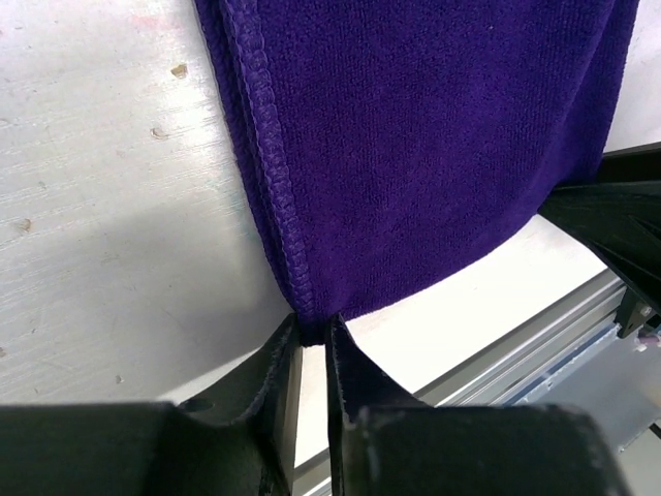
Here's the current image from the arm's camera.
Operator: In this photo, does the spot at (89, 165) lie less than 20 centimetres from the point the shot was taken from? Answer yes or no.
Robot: yes
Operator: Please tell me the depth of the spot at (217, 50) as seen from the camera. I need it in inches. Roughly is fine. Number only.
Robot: 4
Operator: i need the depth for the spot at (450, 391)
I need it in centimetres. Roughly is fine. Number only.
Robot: 25
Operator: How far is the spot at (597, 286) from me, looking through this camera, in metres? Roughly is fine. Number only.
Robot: 0.29
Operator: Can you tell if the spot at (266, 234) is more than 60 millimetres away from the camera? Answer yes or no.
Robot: yes
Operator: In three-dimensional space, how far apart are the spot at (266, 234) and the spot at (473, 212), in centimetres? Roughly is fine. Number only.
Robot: 9
